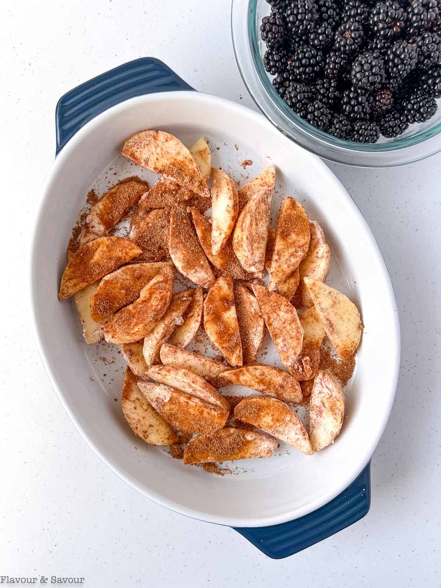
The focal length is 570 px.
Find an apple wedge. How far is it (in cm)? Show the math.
Pixel: (289, 241)
Edges: (275, 289), (296, 201)
Apparent size = sqrt((296 - 275)**2 + (289 - 201)**2) = 90 px
Actual size ~ 6.5 cm
Depth = focal length * actual size / apparent size = 570 * 6.5 / 90 = 41.2 cm
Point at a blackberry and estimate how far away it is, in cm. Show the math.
Pixel: (368, 70)
Edges: (364, 88), (372, 53)
Apparent size = sqrt((372 - 364)**2 + (88 - 53)**2) = 36 px
Actual size ~ 2.2 cm
Depth = focal length * actual size / apparent size = 570 * 2.2 / 36 = 34.8 cm
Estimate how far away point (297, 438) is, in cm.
41.5
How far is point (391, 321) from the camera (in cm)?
40.1
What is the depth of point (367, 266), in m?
0.411
